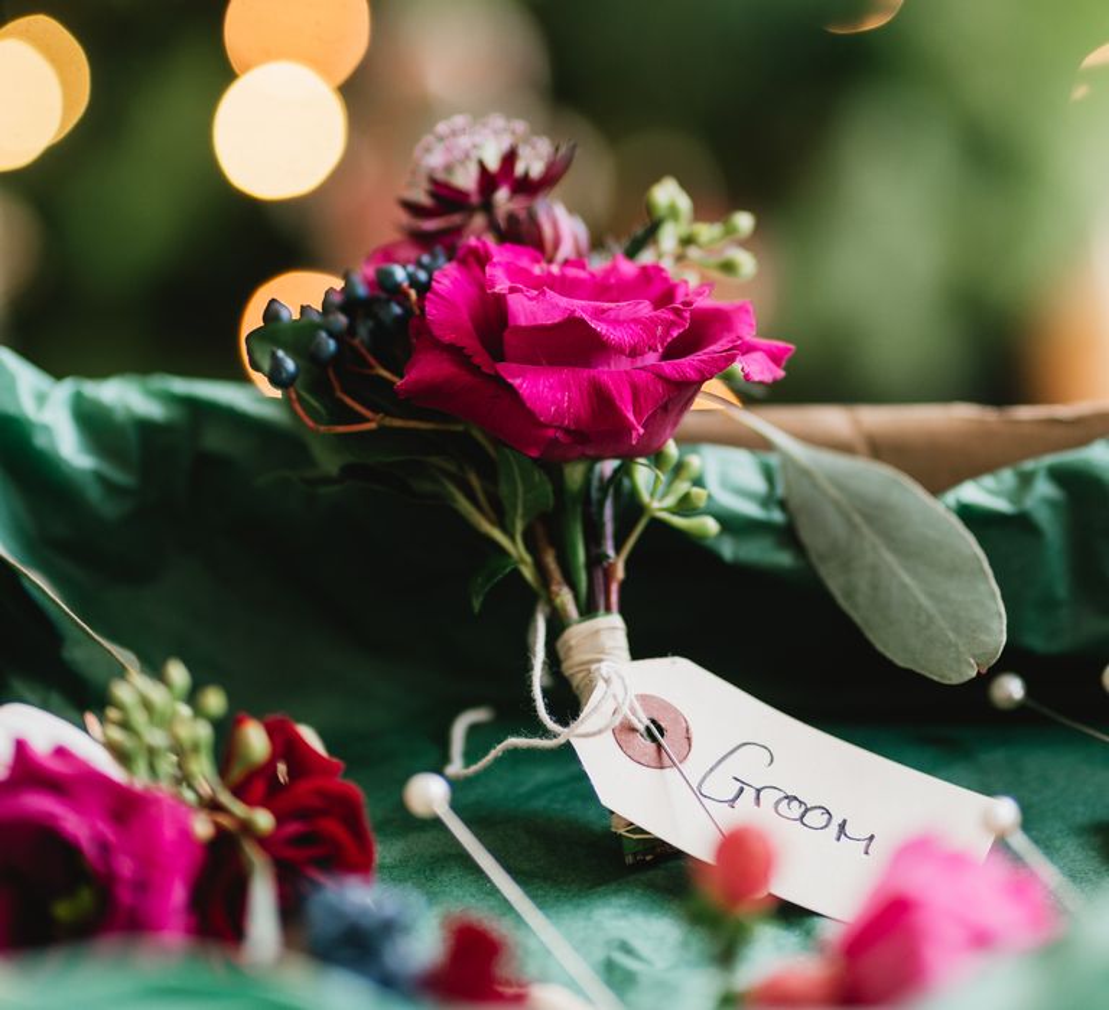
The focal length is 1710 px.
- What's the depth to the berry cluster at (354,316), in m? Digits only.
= 0.264
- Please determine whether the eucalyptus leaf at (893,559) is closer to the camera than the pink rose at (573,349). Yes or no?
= No.
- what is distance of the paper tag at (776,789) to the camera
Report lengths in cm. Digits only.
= 24.7
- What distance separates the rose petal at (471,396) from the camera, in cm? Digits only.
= 23.8
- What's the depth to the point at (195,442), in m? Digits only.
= 0.303
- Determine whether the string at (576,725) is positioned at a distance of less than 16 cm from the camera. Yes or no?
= No.
